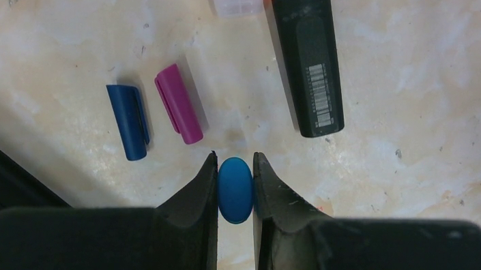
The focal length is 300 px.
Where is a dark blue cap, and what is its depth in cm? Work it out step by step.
Position in the image: (124, 95)
Edges: (122, 85), (142, 157)
Apparent size = sqrt((142 - 122)^2 + (157 - 85)^2) = 75 px
Actual size: about 4.0 cm
Distance = focal length * actual size / apparent size = 300 * 4.0 / 75 = 16.0 cm
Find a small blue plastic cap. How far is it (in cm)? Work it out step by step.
Position in the image: (235, 175)
Edges: (235, 157), (235, 223)
Apparent size = 223 - 157 = 66 px
Actual size: about 2.6 cm
Distance = focal length * actual size / apparent size = 300 * 2.6 / 66 = 11.8 cm
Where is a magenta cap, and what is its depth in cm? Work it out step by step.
Position in the image: (170, 85)
Edges: (164, 69), (193, 143)
Apparent size = sqrt((193 - 164)^2 + (143 - 69)^2) = 79 px
Actual size: about 4.1 cm
Distance = focal length * actual size / apparent size = 300 * 4.1 / 79 = 15.6 cm
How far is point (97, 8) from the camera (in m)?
0.147
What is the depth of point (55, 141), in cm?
16.4
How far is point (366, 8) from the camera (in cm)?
15.2
